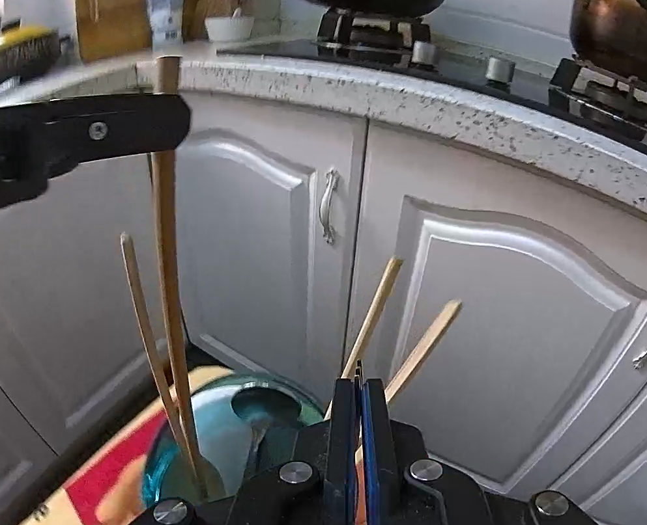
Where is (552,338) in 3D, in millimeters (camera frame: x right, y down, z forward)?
(282, 91, 431)

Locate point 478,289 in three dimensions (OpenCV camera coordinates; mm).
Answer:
(188, 32, 462)

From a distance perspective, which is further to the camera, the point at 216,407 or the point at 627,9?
the point at 627,9

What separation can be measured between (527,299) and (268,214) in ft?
1.253

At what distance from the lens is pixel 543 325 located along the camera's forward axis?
432mm

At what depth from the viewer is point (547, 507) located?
59mm

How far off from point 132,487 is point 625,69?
76.3cm

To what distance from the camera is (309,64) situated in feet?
1.549

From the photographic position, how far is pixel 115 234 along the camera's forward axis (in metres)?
0.700

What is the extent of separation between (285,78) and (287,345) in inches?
19.38

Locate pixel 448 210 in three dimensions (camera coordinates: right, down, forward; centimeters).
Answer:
(14.1, -6.0, 43.7)

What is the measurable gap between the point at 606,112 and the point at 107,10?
98.4 cm

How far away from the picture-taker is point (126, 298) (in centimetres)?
77.6

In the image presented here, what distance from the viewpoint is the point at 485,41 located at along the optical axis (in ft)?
2.513

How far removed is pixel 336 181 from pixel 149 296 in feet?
1.828

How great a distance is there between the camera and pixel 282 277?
0.653 m

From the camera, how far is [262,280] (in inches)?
27.10

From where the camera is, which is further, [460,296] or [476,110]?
[460,296]

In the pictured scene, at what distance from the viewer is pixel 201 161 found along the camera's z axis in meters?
0.624

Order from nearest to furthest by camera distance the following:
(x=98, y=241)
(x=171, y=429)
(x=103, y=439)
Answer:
1. (x=171, y=429)
2. (x=98, y=241)
3. (x=103, y=439)

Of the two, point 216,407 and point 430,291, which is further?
point 430,291

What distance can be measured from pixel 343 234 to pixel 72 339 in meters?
0.576

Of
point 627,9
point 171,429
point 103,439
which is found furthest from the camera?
point 103,439
